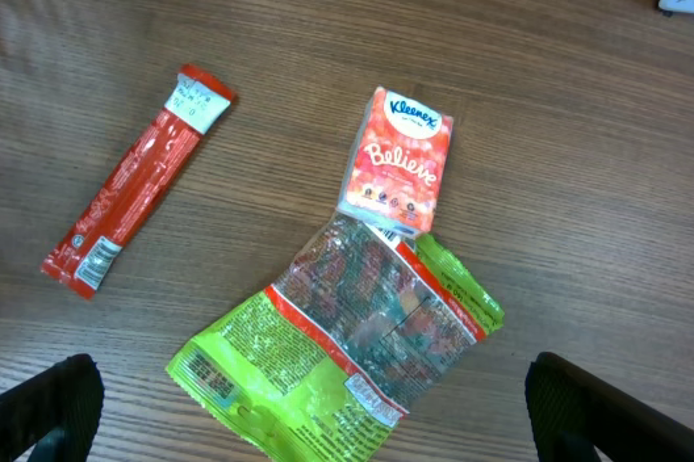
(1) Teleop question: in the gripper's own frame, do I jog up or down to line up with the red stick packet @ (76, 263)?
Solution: Down.
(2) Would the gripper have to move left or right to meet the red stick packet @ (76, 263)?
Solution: Left.
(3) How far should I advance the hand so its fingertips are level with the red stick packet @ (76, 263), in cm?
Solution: 14.5 centimetres.
